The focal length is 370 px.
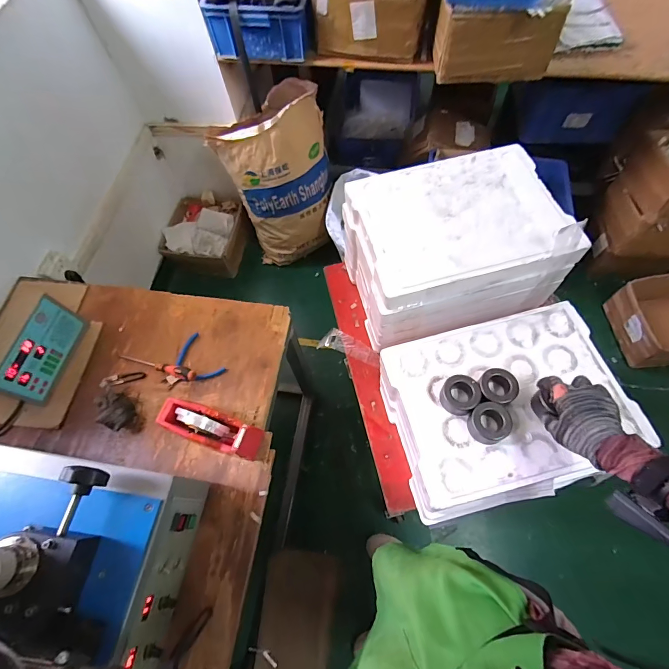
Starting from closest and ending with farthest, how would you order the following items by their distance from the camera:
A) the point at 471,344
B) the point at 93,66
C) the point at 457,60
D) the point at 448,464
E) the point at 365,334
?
the point at 448,464 → the point at 471,344 → the point at 365,334 → the point at 457,60 → the point at 93,66

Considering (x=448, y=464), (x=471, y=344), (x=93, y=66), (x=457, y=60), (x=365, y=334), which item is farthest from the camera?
(x=93, y=66)

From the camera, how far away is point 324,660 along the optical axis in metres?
1.105

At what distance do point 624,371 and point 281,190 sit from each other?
5.116 feet

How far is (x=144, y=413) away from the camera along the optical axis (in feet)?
2.828

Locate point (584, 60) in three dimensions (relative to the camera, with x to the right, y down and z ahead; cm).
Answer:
(75.6, -82.9, 113.4)

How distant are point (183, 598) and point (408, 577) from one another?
441mm

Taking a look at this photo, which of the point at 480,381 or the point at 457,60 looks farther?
the point at 457,60

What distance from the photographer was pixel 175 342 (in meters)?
0.951

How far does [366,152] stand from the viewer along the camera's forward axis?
1.894 meters

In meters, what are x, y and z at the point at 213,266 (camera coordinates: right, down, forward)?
(-0.551, -0.306, 1.698)

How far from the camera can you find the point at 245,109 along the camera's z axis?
1420mm

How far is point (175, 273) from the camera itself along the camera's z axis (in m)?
1.720

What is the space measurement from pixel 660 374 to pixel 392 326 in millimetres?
1420

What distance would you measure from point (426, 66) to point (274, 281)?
110.9 cm

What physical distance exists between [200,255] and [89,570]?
1.318 metres

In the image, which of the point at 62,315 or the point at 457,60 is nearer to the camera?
the point at 62,315

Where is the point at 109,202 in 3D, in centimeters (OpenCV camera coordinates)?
(-81.9, -48.2, 137.4)

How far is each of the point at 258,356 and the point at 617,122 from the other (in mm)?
1618

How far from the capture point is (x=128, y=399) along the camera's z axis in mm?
857

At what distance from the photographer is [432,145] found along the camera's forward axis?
1.554 metres

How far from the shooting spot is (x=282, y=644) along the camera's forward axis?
1135 millimetres

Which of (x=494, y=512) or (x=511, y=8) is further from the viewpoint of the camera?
(x=494, y=512)
